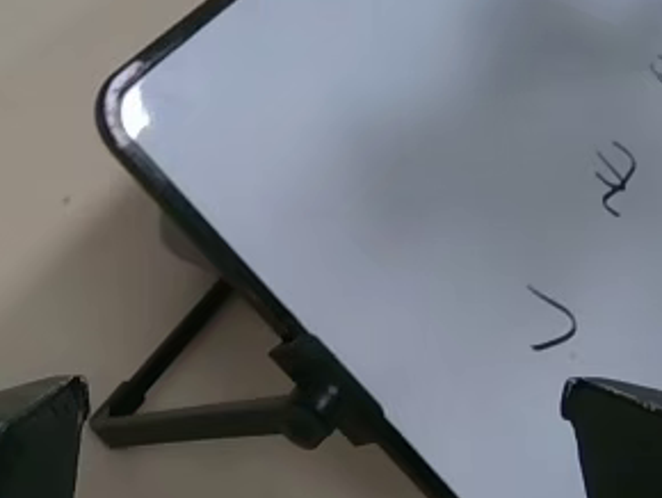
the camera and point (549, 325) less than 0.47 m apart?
Yes
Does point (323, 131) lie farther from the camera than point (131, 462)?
No
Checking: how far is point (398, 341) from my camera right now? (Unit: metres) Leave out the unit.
0.232
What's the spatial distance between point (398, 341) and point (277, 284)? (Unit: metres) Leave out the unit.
0.040
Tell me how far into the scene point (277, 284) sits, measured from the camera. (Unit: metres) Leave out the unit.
0.210
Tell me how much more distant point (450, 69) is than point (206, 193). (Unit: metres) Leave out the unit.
0.065
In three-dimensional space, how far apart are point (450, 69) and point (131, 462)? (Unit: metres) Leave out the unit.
0.153
